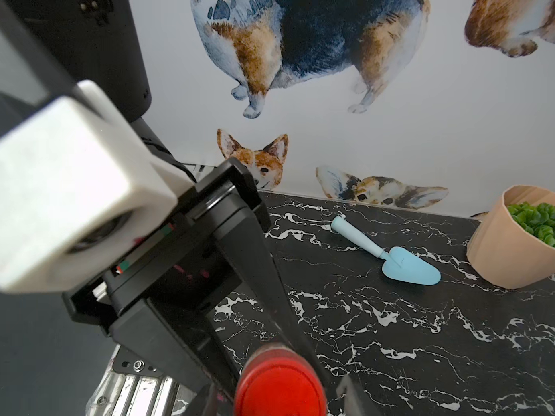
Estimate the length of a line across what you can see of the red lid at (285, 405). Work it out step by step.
Real size ≈ 3.0 cm
Edge pixels: (234, 405), (327, 405)
Size in pixels = 327 - 234 = 93 px
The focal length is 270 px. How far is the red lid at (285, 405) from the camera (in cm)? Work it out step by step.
Distance from the camera = focal length * real size / size in pixels = 270 * 3.0 / 93 = 8.7 cm
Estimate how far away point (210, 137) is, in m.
0.549
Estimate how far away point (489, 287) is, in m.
0.468
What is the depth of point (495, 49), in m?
0.386
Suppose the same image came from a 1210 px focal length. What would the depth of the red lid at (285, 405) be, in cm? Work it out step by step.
Distance from the camera = focal length * real size / size in pixels = 1210 * 3.0 / 93 = 39.0 cm
